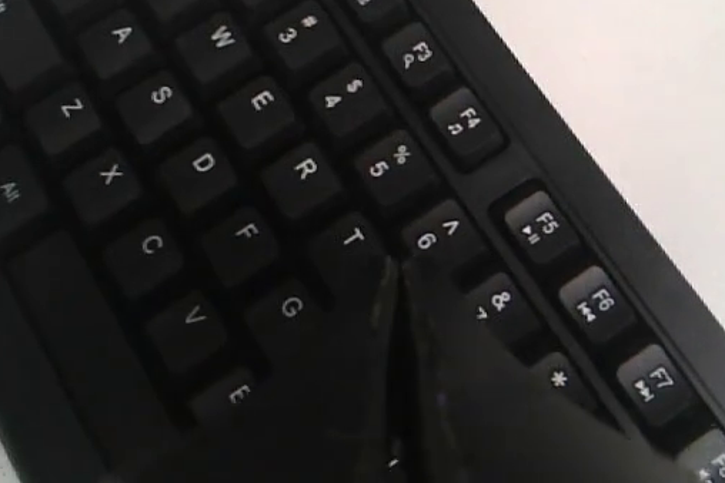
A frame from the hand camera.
The keyboard at (221, 86) is positioned to the gripper's left.
In the end effector frame, the vertical misalignment between the approach axis and the keyboard at (221, 86) is 1.2 inches up.
Measured along the approach axis, the fingertips are short of the keyboard at (221, 86) by 2.3 inches.
